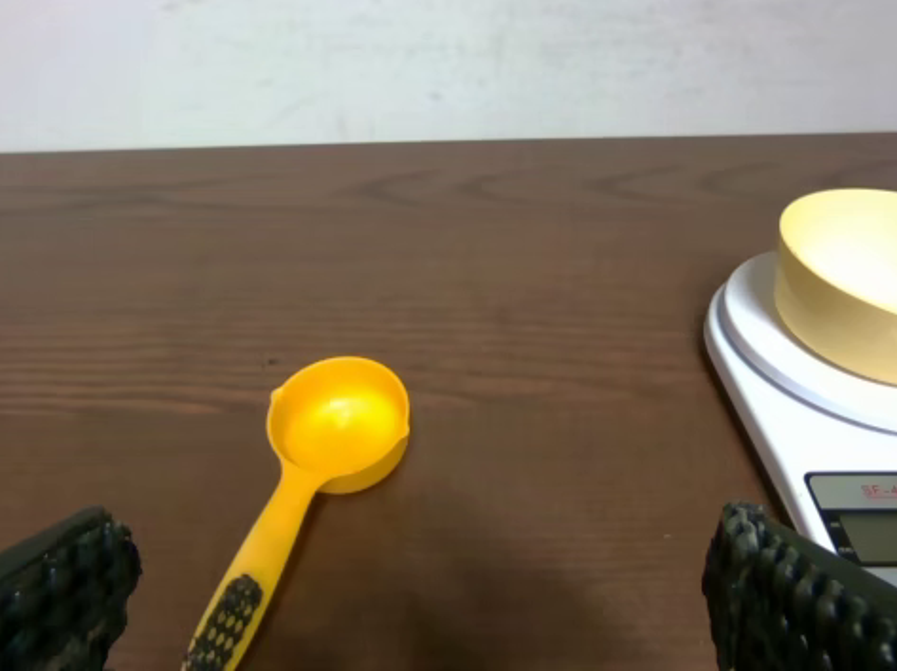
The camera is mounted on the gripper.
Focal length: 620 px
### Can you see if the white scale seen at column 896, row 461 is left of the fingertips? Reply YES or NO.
NO

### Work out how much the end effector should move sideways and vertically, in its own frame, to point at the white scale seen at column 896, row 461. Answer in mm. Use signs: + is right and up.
[204, -95]

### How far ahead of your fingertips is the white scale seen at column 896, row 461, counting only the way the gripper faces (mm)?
142

